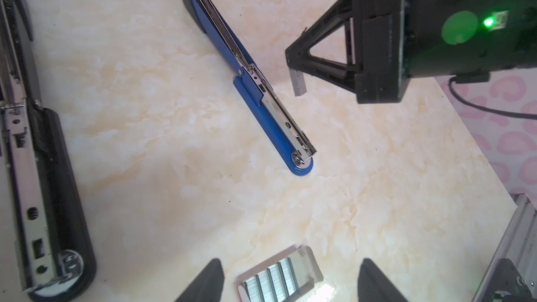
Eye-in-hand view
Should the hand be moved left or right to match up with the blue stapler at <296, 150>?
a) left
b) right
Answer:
b)
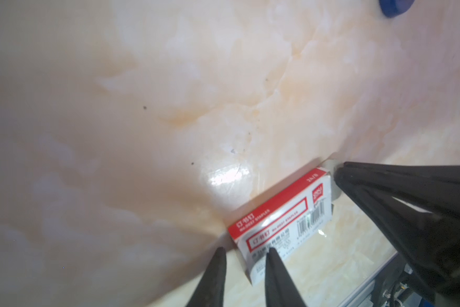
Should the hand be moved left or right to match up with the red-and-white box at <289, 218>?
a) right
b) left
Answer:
a)
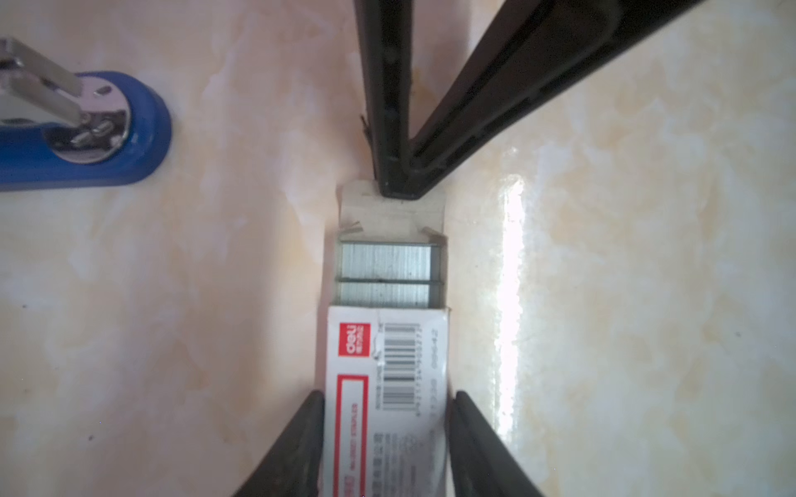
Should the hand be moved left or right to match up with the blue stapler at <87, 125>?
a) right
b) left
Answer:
b)
